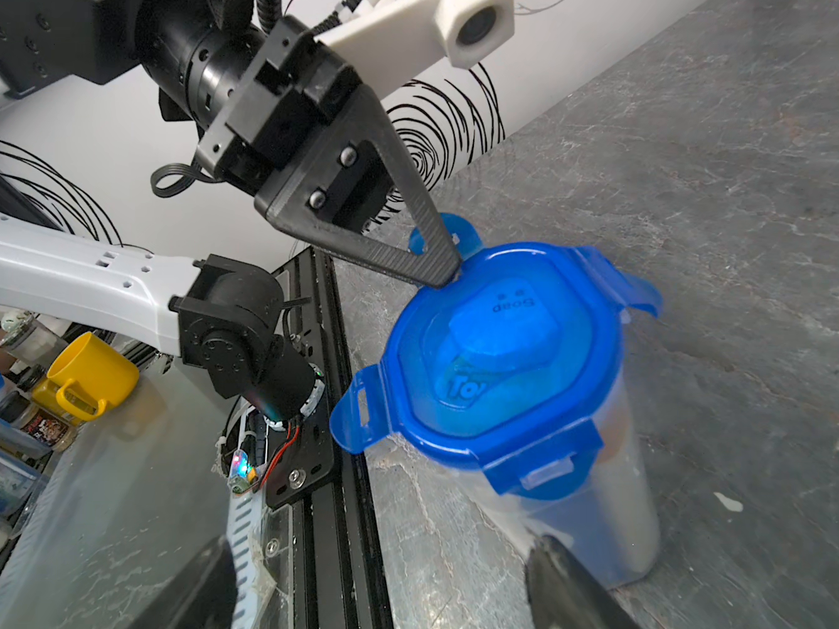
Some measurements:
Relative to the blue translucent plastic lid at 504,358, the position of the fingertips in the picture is lower.
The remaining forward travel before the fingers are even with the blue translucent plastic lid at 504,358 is 5.4 centimetres.
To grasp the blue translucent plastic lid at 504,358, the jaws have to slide right.
